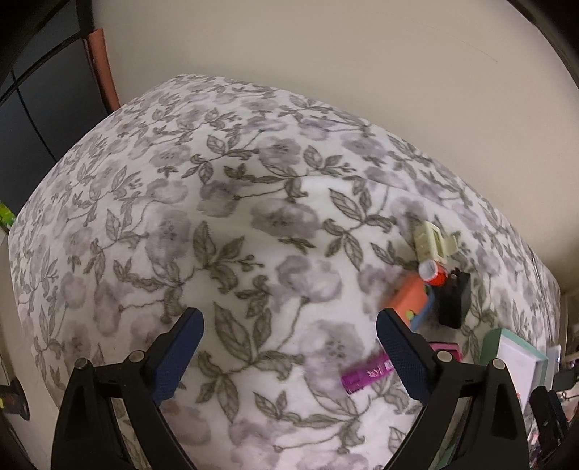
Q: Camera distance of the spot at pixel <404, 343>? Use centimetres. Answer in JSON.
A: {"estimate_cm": 7.9}
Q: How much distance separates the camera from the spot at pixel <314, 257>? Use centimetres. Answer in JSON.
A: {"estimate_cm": 22.4}
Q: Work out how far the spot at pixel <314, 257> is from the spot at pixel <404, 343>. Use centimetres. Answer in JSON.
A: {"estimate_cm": 15.0}
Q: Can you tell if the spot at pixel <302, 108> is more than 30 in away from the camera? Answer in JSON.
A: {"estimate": false}
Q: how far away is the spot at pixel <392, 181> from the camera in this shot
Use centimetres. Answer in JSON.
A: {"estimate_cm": 28.4}
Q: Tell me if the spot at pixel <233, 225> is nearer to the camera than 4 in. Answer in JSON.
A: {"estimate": false}
